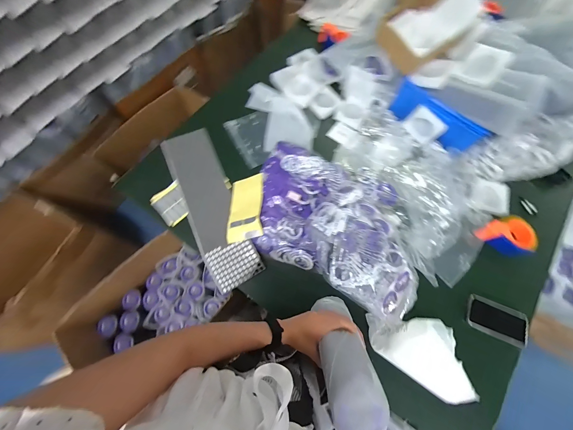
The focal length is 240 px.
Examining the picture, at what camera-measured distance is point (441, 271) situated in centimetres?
73.8

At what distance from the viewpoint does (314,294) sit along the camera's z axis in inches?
29.42

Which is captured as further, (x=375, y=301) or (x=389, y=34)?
(x=389, y=34)

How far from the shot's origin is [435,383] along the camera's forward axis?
598 millimetres

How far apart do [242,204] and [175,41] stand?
1029 mm

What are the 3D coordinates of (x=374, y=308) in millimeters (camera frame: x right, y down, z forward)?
(227, 242, 632)

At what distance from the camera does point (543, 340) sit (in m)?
1.173

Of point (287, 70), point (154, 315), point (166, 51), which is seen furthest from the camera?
point (166, 51)

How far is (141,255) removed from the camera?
2.966ft

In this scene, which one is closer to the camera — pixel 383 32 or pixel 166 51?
pixel 383 32

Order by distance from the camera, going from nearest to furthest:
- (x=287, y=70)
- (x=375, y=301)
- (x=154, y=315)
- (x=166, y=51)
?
(x=375, y=301) < (x=287, y=70) < (x=154, y=315) < (x=166, y=51)

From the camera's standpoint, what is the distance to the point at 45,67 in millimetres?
821

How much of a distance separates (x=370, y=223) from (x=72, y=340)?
3.674ft

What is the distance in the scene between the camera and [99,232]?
3.289ft

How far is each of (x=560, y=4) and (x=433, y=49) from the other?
446 mm

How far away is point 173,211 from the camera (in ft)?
2.404

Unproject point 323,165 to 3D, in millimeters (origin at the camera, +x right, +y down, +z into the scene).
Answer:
(115, -153, 757)

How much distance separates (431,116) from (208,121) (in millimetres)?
929

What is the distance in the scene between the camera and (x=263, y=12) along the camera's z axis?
1.524 meters

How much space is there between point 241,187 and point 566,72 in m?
0.915

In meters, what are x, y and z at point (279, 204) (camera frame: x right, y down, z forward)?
(-0.021, -0.030, 0.705)

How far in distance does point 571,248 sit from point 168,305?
1563 millimetres

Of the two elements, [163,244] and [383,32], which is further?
[163,244]
